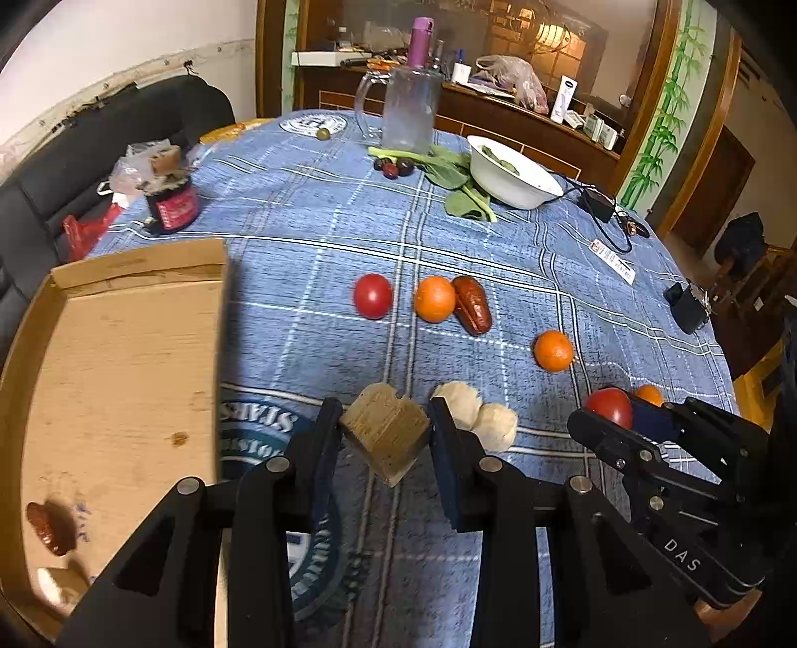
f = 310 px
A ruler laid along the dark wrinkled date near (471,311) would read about 1.9 inches.
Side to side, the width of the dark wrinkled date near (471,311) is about 1.0 inches.
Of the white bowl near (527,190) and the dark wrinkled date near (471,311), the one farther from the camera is the white bowl.
